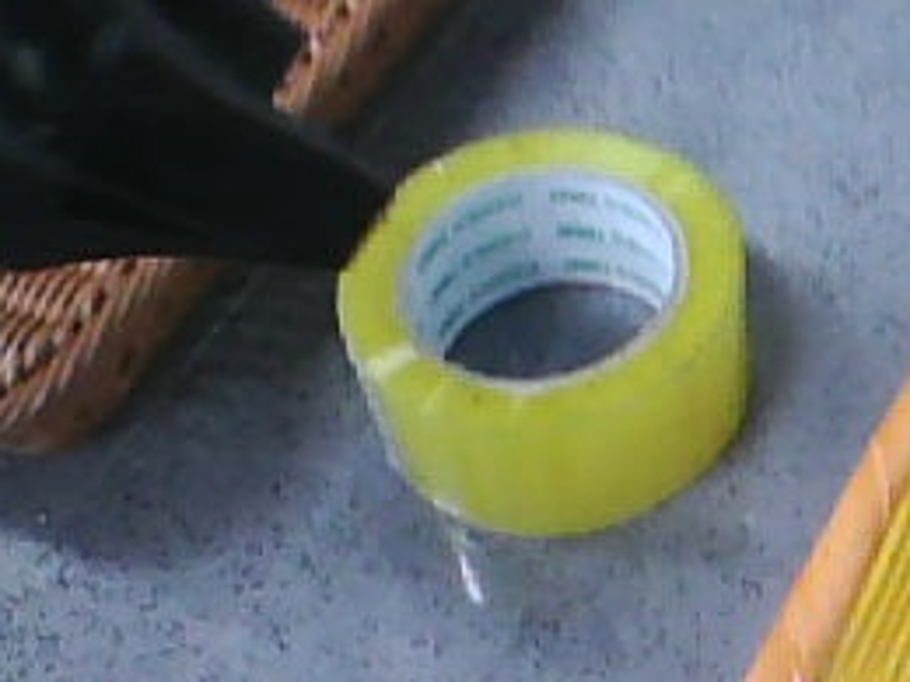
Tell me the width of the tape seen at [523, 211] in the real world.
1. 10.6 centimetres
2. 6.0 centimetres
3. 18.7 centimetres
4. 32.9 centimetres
1
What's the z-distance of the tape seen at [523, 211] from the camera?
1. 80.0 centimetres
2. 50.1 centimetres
2
